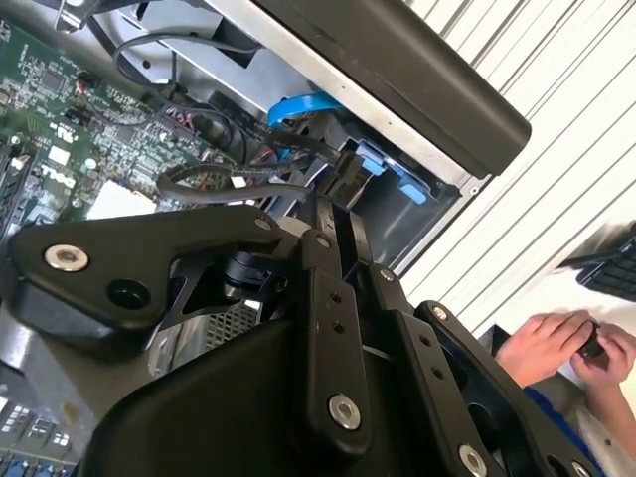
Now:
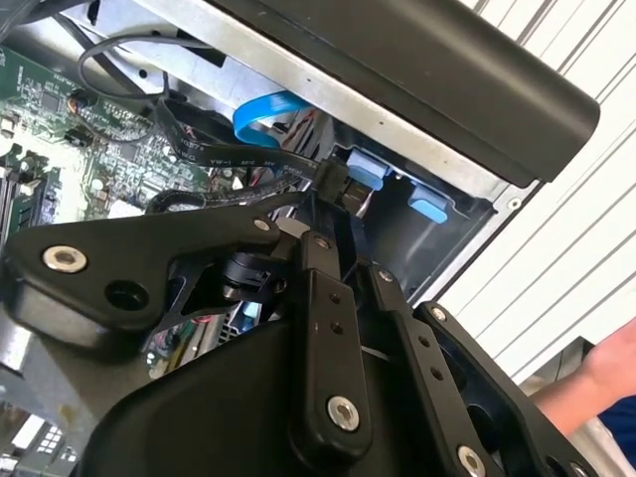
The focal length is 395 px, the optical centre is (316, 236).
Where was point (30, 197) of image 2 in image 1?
[19, 171]
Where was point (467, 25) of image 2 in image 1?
[453, 61]
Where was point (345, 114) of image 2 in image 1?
[365, 115]
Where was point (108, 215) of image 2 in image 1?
[97, 196]
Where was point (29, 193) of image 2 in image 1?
[19, 167]
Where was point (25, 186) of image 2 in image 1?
[16, 160]
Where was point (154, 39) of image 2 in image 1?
[192, 38]
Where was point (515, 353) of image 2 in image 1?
hidden
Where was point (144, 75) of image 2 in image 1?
[148, 65]
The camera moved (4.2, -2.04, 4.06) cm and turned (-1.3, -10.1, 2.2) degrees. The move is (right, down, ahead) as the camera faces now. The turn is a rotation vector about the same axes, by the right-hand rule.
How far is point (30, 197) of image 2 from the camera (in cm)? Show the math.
Match in image 1: (19, 171)
Lens distortion: small
With the camera's turn undone = (19, 171) rotated by (1.3, 10.1, -2.2) degrees = (113, 178)
Shift in x = 113 - 30 = 83 px
Pixels from centre = 113 - 316 = -203 px
Depth = (focal length * move right - pixels from centre * move ahead) / shift = (395 * 4.2 - (-203) * 4.06) / 83 = (1659 - (-824.18)) / 83 = 2483.18 / 83 = 29.9 cm
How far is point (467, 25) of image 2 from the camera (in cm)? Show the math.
Match in image 1: (453, 61)
Lens distortion: small
With the camera's turn undone = (453, 61) rotated by (1.3, 10.1, -2.2) degrees = (531, 28)
Shift in x = 531 - 467 = 64 px
Pixels from centre = 531 - 316 = 215 px
Depth = (focal length * move right - pixels from centre * move ahead) / shift = (395 * 4.2 - 215 * 4.06) / 64 = (1659 - 872.9) / 64 = 786.1 / 64 = 12.3 cm
